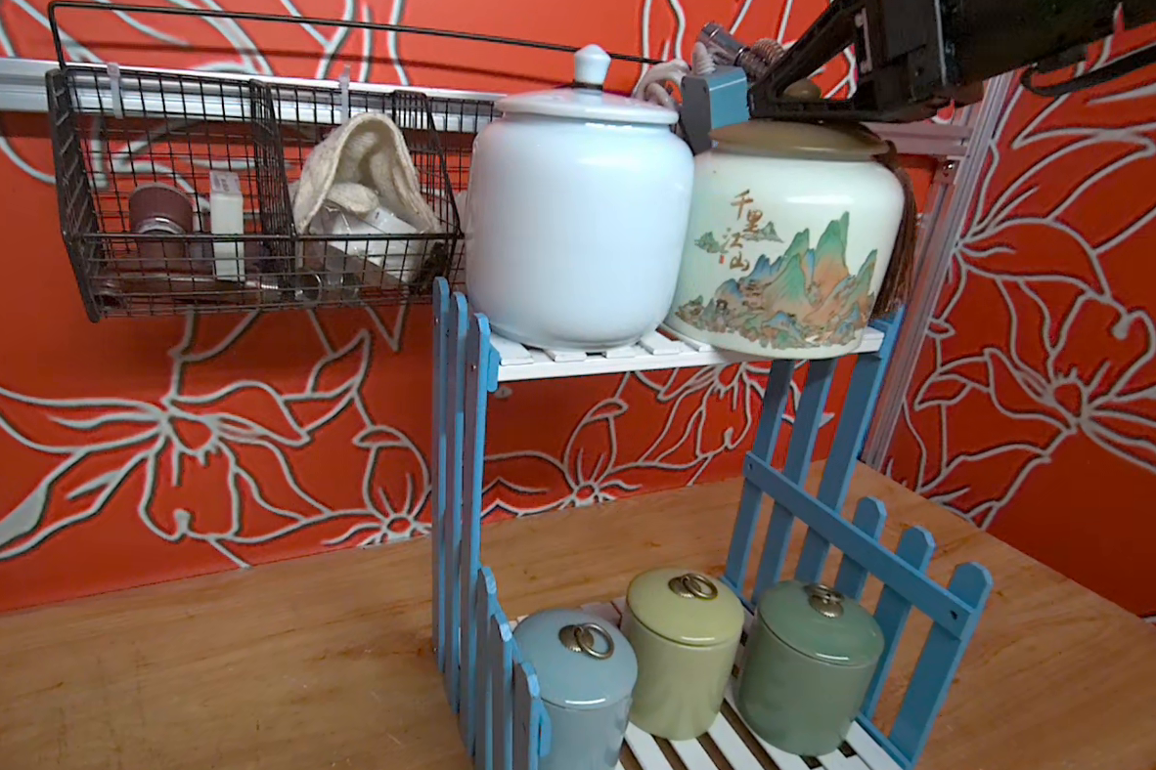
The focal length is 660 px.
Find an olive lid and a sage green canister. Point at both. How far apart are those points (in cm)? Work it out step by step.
Olive lid: at (687, 608), depth ~ 44.3 cm
Sage green canister: at (818, 641), depth ~ 43.2 cm
Offset across the image ~ 8.4 cm
Depth offset = 44.3 - 43.2 = 1.1 cm
Total distance = sqrt(offset across the image**2 + depth offset**2) = sqrt(8.4**2 + 1.1**2) = 8.5 cm
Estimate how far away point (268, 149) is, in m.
0.506
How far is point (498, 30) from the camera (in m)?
0.552
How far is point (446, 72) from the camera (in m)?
0.549
